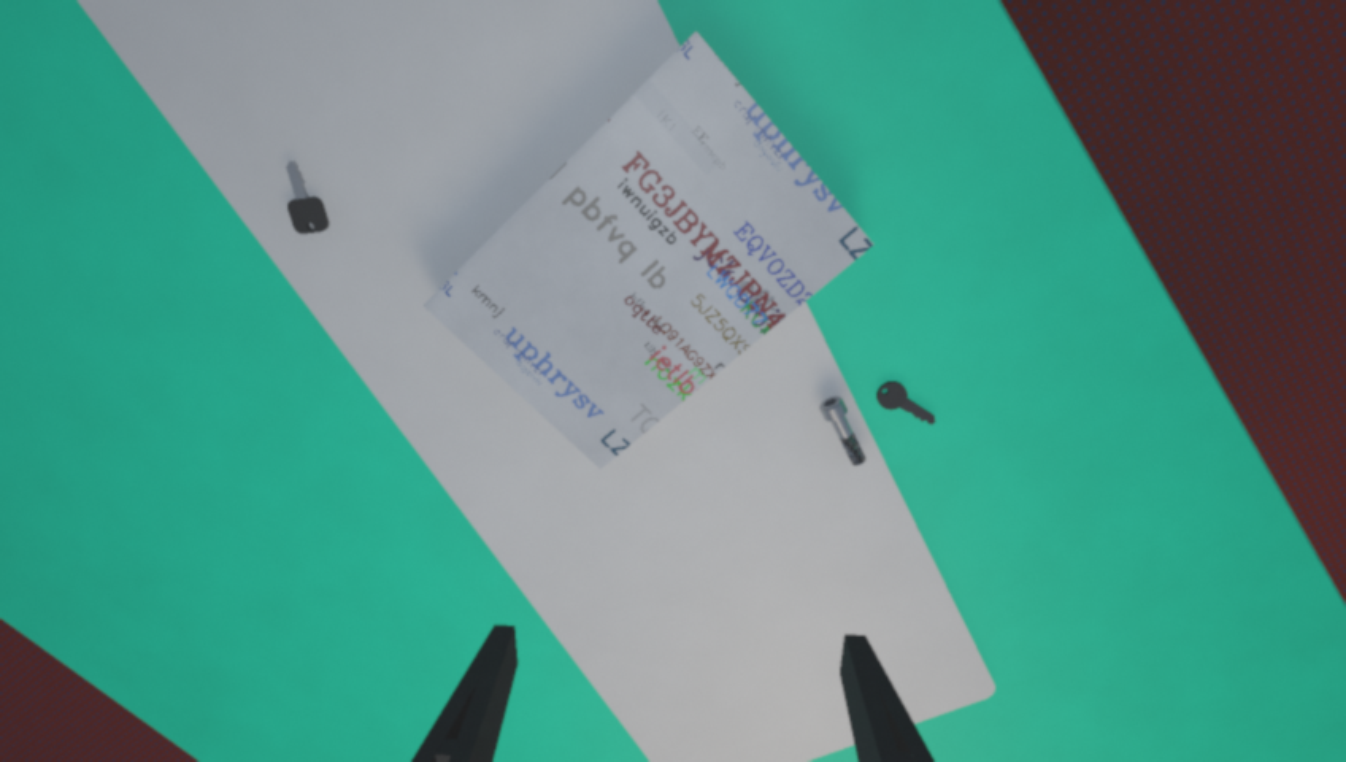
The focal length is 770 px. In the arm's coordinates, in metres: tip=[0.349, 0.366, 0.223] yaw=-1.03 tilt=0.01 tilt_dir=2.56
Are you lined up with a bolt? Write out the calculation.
Bolt: at (842, 427)
Where the gripper would land: (691, 256)
Error right in the picture ≈ 0.095 m
Error up in the picture ≈ -0.108 m
Picture right, in the arm's axes = (cos(yaw), sin(yaw)) = (cos(-1.03), sin(-1.03)) = (0.515, -0.857)
Picture up, in the arm's axes = (-sin(yaw), cos(yaw)) = (0.857, 0.515)
Move = error right × picture right + error up × picture up = 0.095 × (0.515, -0.857) + (-0.108) × (0.857, 0.515) = (-0.044, -0.137) m
Goal = tip + move = (0.349, 0.366) + (-0.044, -0.137) = (0.305, 0.229) m
Length of the move = √((-0.044)² + (-0.137)²) = 0.144 m
Lined up (within 0.02 m)? 0.144 ≥ 0.02, so no
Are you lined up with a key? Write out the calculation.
Key: at (902, 400)
Where the gripper would land: (691, 256)
Error right in the picture ≈ 0.133 m
Error up in the picture ≈ -0.094 m
Picture right, in the arm's axes = (cos(yaw), sin(yaw)) = (cos(-1.03), sin(-1.03)) = (0.515, -0.857)
Picture up, in the arm's axes = (-sin(yaw), cos(yaw)) = (0.857, 0.515)
Move = error right × picture right + error up × picture up = 0.133 × (0.515, -0.857) + (-0.094) × (0.857, 0.515) = (-0.012, -0.162) m
Goal = tip + move = (0.349, 0.366) + (-0.012, -0.162) = (0.337, 0.204) m
Length of the move = √((-0.012)² + (-0.162)²) = 0.162 m
Lined up (within 0.02 m)? 0.162 ≥ 0.02, so no
